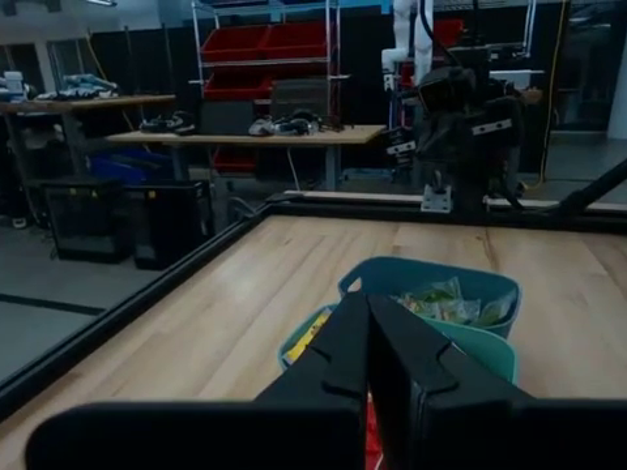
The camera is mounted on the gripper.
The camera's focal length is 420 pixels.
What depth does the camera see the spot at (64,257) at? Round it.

2.9 meters.

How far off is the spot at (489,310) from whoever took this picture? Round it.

0.4 meters.

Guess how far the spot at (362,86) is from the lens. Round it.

3.5 meters.

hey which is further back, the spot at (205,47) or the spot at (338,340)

The spot at (205,47).

